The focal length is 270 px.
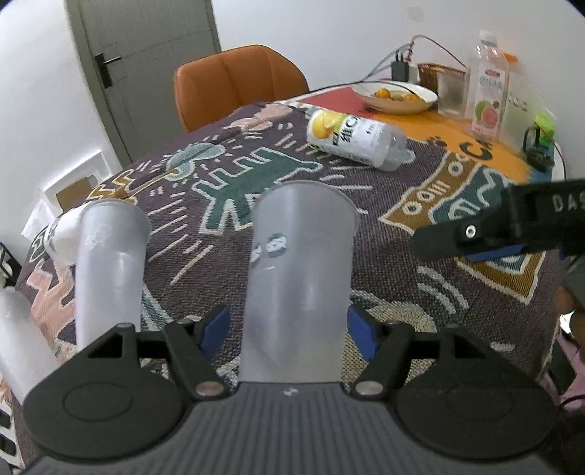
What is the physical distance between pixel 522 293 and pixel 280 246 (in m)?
0.23

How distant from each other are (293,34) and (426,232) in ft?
4.24

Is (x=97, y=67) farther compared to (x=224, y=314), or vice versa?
(x=97, y=67)

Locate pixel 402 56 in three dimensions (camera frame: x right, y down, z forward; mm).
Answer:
(297, -503, 554)

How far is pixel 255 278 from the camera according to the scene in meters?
0.15

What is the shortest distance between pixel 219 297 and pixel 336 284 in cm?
12.2

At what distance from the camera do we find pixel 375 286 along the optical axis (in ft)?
0.71

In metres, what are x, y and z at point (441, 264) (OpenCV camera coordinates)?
(0.136, 0.018, 0.220)

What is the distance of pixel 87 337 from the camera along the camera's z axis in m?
0.15

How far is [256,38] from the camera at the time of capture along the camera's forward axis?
1.16 meters

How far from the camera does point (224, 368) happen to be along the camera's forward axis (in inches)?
7.18

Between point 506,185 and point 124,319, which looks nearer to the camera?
point 124,319

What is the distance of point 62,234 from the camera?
242 millimetres

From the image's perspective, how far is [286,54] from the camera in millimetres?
1101

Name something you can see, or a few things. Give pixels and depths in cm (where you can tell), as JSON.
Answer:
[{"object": "clear bottle", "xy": [354, 141]}, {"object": "juice bottle", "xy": [487, 95], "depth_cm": 34.1}, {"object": "fruit bowl", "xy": [398, 97]}, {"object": "tall frosted plastic cup", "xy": [297, 278], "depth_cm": 14.3}, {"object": "orange chair", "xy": [238, 80], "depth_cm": 77.3}]

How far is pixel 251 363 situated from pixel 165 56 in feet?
5.82

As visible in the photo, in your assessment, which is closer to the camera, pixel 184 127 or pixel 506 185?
pixel 506 185

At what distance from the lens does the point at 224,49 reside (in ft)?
4.56
